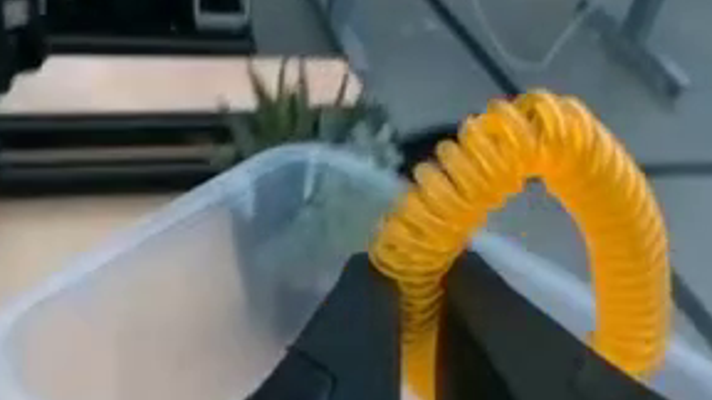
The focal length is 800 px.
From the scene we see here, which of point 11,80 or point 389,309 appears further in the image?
point 11,80

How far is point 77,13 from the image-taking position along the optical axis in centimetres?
197.0

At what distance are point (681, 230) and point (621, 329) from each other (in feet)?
7.091

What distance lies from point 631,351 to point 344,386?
0.204ft

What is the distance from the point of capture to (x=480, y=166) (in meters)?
0.101

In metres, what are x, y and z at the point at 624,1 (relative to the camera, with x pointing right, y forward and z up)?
(1.098, 3.262, 0.819)

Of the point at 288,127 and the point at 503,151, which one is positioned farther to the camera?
the point at 288,127

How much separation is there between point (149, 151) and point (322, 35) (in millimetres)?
2027

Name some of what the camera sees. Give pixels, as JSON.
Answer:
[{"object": "yellow-orange spring keychain", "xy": [530, 223]}]

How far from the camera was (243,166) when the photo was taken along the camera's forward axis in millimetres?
331

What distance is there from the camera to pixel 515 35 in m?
2.807

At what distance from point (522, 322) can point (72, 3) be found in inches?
81.25

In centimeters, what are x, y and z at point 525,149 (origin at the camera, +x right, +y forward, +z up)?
(2.1, 10.2, 0.7)

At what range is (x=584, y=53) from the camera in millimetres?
2859

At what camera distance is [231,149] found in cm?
55.6

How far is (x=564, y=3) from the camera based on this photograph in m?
3.127

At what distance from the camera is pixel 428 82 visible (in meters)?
2.449
